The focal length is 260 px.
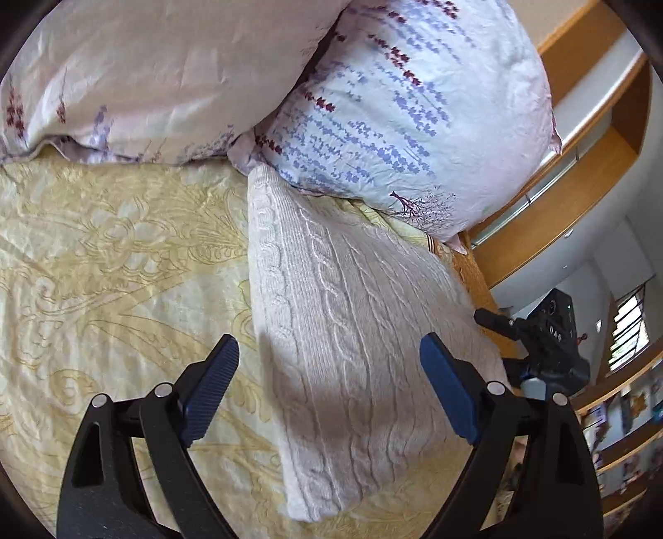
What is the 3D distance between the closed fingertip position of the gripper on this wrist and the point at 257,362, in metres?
0.051

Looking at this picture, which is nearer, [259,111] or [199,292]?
[199,292]

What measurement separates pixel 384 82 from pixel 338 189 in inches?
5.18

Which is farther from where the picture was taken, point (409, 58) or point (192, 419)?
point (409, 58)

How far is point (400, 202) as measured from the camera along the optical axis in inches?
12.09

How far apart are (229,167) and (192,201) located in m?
0.066

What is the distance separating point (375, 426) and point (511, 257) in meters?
1.678

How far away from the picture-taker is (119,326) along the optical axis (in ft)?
0.335

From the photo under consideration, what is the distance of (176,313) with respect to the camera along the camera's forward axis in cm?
12.8

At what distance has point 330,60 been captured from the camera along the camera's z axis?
7.30 inches

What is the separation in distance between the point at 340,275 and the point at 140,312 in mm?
124

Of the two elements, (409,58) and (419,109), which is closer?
(409,58)

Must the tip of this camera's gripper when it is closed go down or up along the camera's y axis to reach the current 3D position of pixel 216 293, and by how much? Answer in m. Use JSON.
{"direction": "up", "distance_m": 0.020}

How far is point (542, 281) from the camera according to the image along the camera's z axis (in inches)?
59.09

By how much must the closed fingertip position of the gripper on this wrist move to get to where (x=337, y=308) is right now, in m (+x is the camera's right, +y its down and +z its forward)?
(0.004, -0.014, 0.009)

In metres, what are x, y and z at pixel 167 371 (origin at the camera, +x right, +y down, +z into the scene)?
(-0.087, 0.054, 0.108)

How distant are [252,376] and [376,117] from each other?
0.243 metres

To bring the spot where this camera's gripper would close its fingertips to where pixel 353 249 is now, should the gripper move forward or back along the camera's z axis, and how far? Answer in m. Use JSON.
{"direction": "forward", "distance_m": 0.055}

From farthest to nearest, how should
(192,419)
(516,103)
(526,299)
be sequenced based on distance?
(526,299) → (516,103) → (192,419)

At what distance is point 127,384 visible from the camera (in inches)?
3.53

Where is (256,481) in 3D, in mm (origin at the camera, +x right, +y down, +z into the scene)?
(-40, 115, 99)

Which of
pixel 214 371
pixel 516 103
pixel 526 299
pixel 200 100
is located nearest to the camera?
pixel 214 371

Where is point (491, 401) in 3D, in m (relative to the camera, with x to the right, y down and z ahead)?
(0.051, 0.042, 0.061)

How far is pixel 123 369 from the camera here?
0.092m

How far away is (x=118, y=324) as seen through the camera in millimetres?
102

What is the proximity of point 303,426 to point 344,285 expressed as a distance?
0.084 metres

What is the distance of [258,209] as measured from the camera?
0.171 m
